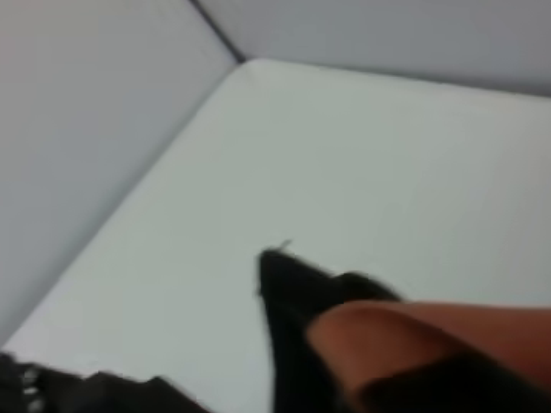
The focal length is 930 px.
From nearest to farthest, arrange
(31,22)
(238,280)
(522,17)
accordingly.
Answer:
1. (522,17)
2. (238,280)
3. (31,22)

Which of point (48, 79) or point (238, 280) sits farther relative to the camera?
point (48, 79)

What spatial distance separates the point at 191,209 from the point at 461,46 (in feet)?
0.751

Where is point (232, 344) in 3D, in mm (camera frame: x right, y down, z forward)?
(-26, 83, 558)

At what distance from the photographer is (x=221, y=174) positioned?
68.9 cm

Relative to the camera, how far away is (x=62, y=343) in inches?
26.06

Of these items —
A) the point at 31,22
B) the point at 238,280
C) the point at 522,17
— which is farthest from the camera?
the point at 31,22

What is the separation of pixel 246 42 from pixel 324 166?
18.8 cm

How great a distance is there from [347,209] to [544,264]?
0.149m

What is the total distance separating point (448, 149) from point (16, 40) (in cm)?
32.6

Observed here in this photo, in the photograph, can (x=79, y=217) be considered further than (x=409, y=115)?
Yes

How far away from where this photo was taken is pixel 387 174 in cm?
58.0

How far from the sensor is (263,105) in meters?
0.719

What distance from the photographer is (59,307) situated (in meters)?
0.695

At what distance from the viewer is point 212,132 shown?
0.737m

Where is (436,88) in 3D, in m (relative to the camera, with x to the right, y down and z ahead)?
(0.105, -0.077, 0.609)

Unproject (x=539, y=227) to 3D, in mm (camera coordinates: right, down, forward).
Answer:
(138, 11, 481)

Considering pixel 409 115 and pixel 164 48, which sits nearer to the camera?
pixel 409 115

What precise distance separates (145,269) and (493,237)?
0.270 meters

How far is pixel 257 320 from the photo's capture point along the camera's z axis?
560 mm

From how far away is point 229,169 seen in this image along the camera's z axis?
2.254 ft

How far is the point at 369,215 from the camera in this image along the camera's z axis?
22.21 inches

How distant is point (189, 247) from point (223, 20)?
21.0 centimetres
